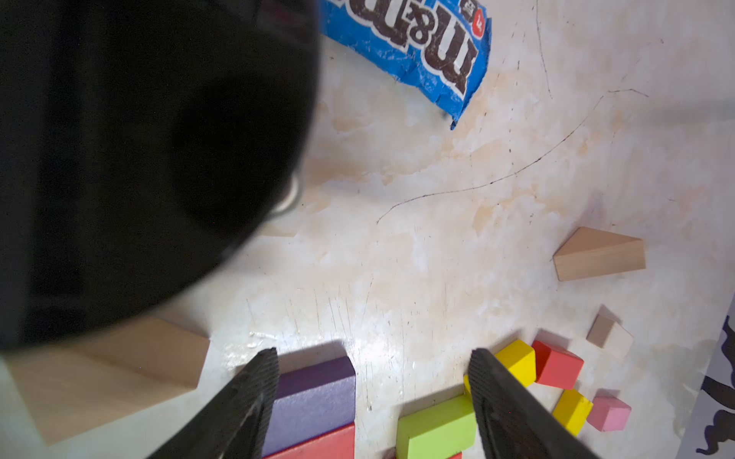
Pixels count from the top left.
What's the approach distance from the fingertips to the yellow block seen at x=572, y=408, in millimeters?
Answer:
85 millimeters
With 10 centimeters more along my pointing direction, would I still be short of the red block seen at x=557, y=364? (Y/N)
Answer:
N
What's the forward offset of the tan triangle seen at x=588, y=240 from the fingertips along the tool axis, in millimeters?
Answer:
120 millimeters
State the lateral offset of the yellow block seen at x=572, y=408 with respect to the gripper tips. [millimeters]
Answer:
Right: 202 millimeters
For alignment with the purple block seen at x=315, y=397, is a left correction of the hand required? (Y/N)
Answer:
Y
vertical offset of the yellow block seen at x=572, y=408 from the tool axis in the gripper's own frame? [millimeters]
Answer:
Down: 183 millimeters
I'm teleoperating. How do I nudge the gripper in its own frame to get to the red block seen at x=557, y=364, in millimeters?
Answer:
Right: 163 millimeters, down: 116 millimeters, forward: 82 millimeters
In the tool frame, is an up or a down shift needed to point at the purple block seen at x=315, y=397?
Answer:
Down
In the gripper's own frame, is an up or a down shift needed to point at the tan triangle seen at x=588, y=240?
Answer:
Down
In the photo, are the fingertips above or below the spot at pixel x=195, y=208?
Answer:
Below
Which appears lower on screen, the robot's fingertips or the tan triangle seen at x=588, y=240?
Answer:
The robot's fingertips
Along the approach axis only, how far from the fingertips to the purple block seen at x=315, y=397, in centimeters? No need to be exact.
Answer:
2 centimeters
